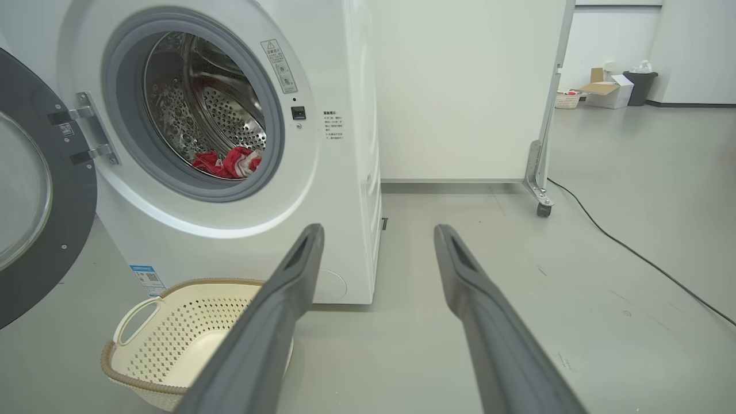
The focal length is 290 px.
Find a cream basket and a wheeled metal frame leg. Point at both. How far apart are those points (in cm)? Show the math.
Cream basket: pixel (154, 363), depth ≈ 49.6 cm
Wheeled metal frame leg: pixel (535, 151), depth ≈ 98.5 cm
Offset in the image plane ≈ 108.1 cm
Depth offset = 98.5 − 49.6 = 48.9 cm
Total distance = √(offset in the image plane² + depth offset²) = √(108.1² + 48.9²) = 118.6 cm
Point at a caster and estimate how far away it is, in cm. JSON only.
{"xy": [543, 209], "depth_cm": 94.3}
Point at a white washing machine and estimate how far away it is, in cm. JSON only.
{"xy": [187, 81], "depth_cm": 73.3}
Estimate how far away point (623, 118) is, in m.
2.007
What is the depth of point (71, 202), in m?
0.438
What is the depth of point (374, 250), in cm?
65.7
